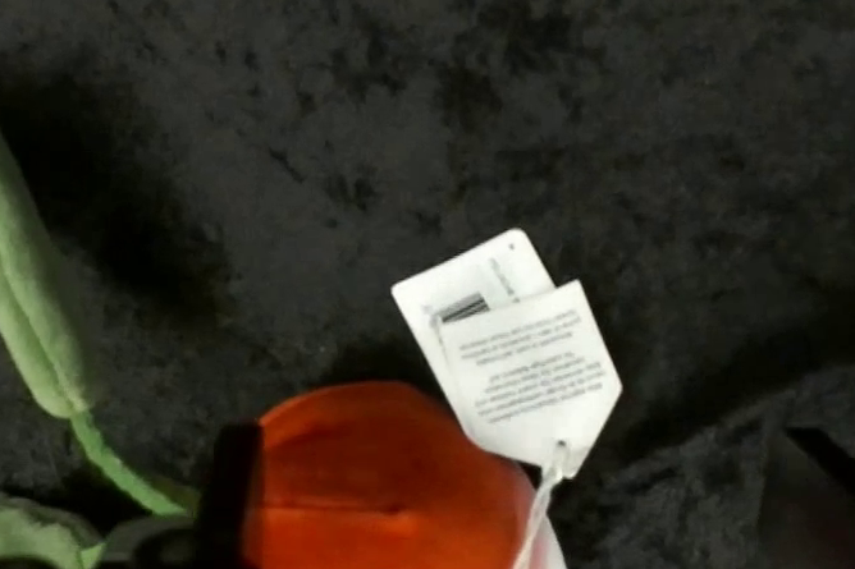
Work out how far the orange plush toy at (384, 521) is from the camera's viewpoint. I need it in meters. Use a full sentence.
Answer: The distance between the lens and the orange plush toy at (384, 521) is 0.181 m.
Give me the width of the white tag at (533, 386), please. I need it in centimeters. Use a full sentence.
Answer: The width across the white tag at (533, 386) works out to 3.5 cm.
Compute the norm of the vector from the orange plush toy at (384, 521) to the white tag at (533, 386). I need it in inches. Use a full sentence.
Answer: The estimated distance from the white tag at (533, 386) to the orange plush toy at (384, 521) is 1.8 in.
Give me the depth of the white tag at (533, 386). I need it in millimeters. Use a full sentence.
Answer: The distance between the lens and the white tag at (533, 386) is 203 mm.
